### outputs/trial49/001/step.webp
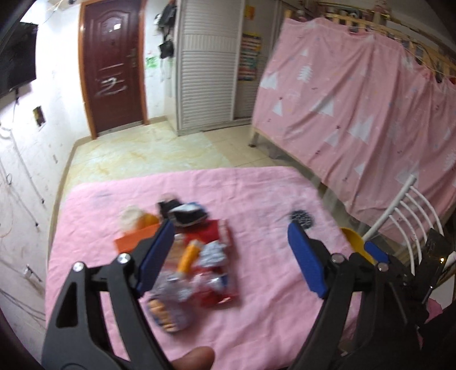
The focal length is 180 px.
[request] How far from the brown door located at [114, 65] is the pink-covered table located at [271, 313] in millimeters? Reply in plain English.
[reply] The distance is about 2616mm.
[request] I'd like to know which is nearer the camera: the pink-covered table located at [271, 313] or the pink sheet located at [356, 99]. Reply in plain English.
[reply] Going with the pink-covered table.
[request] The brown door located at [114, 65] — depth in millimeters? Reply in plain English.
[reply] Approximately 1514mm.
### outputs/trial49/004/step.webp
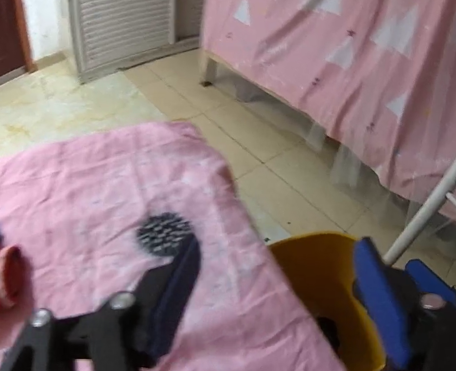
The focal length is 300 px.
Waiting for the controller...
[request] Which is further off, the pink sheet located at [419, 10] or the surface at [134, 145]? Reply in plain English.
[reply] The pink sheet located at [419, 10] is the farther one.
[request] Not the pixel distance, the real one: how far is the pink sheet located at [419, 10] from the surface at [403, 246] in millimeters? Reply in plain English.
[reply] It's about 866mm.
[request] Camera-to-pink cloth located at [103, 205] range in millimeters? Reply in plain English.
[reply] The camera is 285mm from the pink cloth located at [103, 205].
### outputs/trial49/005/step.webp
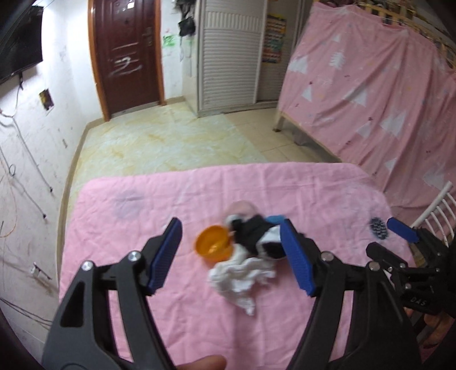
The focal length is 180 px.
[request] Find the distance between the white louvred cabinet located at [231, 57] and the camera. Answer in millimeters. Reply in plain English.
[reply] Close to 1546mm.
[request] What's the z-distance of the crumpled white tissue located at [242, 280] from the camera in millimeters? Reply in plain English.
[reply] The camera is 153mm from the crumpled white tissue located at [242, 280].
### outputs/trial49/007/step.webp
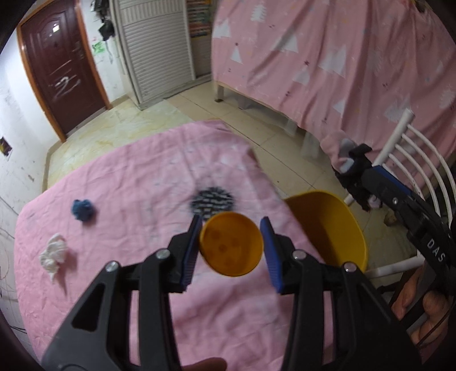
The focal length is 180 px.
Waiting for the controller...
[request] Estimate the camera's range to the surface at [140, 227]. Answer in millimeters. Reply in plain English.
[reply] Maybe 190mm.
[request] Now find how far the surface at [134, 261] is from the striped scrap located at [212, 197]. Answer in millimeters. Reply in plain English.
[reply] Somewhere around 124mm.
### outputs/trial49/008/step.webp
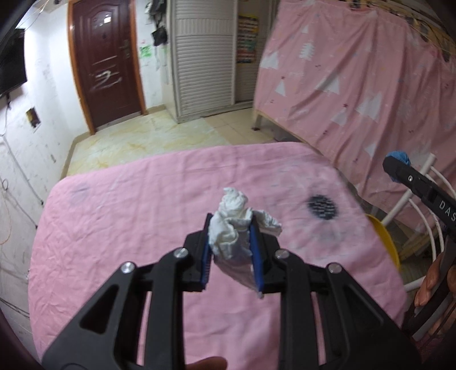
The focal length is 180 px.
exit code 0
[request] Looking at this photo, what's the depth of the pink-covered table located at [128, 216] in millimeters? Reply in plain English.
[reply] It's 212mm away.
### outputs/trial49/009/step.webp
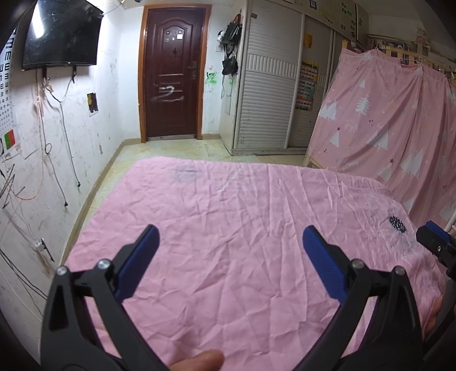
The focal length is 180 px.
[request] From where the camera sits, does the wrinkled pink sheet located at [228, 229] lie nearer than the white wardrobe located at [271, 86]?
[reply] yes
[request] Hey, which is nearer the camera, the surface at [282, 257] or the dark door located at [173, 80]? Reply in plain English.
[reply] The surface at [282, 257] sits closer.
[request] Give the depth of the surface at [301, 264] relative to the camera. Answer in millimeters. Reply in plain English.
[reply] 161mm or so.
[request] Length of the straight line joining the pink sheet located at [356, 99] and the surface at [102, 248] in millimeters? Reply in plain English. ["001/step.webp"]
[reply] It comes to 1505mm.
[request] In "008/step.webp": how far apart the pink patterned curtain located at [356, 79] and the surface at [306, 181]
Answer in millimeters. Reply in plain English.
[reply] I'd say 1145mm.
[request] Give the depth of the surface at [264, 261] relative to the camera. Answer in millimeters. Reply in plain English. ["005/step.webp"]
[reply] 167mm, roughly.
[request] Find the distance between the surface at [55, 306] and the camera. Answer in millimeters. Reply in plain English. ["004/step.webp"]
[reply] I'd say 211mm.
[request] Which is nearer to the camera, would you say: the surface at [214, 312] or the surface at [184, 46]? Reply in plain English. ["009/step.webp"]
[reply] The surface at [214, 312] is the nearer one.
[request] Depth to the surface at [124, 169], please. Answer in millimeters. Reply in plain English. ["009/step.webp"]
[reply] Roughly 1670mm from the viewpoint.
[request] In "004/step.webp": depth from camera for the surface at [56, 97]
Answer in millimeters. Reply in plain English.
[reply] It's 1739mm away.
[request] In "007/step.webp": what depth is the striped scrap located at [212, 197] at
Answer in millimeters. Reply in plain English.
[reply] Maybe 214mm.
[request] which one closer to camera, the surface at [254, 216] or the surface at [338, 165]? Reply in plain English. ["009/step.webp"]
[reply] The surface at [254, 216], I think.
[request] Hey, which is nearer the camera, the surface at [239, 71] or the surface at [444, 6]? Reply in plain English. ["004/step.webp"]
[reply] The surface at [444, 6], it seems.
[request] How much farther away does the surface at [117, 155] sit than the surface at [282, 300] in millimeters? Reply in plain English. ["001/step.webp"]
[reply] About 1462mm further away.
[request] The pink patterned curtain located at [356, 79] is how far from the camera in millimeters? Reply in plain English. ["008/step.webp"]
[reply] 822mm or so.
